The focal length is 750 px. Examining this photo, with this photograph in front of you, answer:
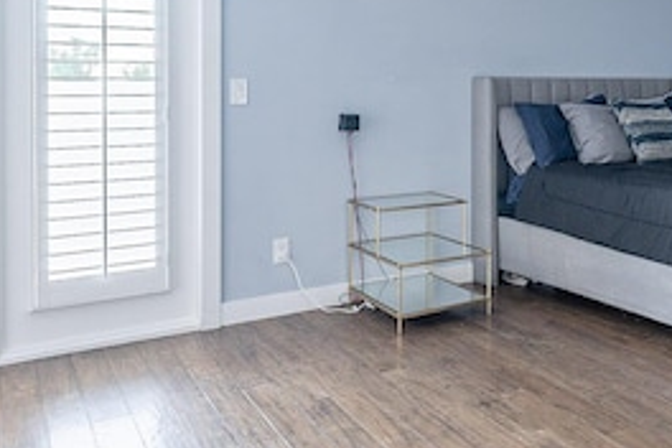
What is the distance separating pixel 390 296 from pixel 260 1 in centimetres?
166

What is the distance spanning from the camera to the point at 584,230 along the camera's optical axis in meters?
3.74

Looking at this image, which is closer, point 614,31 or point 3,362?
point 3,362

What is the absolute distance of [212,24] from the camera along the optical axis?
374 cm

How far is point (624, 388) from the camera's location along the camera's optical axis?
2.97 meters

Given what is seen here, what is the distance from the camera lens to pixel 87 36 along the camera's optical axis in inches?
142

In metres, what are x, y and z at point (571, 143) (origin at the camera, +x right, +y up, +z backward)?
(1.37, 0.46, -4.18)

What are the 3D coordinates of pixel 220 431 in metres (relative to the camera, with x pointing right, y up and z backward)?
(-0.36, -0.69, -2.90)

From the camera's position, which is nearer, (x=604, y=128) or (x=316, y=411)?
(x=316, y=411)

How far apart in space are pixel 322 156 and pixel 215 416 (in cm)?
153

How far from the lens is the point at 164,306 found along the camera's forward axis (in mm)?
3974

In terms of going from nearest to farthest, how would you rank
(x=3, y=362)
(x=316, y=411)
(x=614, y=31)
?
(x=316, y=411)
(x=3, y=362)
(x=614, y=31)

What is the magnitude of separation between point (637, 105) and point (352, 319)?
2.08 meters

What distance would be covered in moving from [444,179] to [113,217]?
5.75ft

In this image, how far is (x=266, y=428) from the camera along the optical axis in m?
2.89

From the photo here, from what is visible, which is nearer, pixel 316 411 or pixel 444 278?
pixel 316 411

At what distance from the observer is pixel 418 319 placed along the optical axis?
3998 mm

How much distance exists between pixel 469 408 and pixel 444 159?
183cm

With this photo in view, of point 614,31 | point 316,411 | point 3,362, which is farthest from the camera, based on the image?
point 614,31

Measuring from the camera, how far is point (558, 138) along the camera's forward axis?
4.17 m

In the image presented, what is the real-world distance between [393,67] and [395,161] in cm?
54

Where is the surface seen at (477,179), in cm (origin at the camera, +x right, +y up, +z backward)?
(86, 27, -447)

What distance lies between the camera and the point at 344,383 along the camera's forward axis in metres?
3.24
